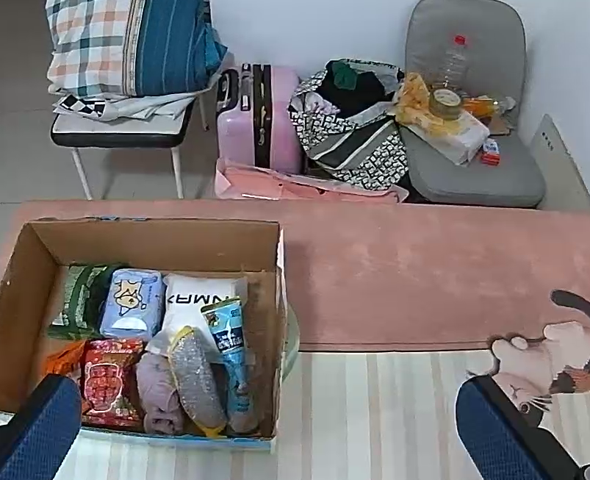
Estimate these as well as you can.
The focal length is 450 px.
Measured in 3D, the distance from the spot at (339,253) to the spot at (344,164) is 60.7 centimeters.
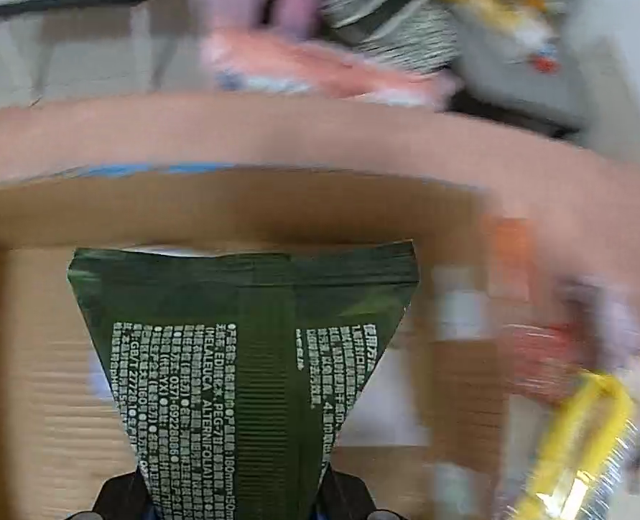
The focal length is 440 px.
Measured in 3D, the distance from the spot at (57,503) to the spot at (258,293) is 26.3 centimeters.
